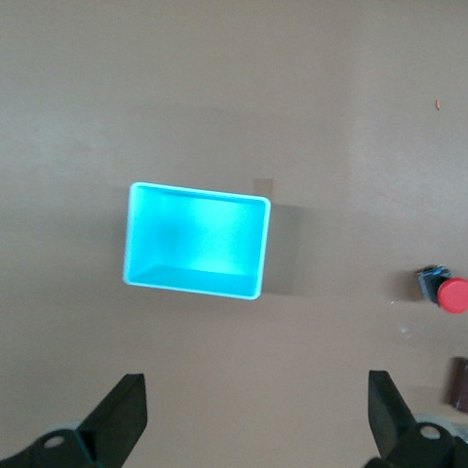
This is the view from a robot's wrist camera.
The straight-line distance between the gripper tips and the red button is 29.5 centimeters.
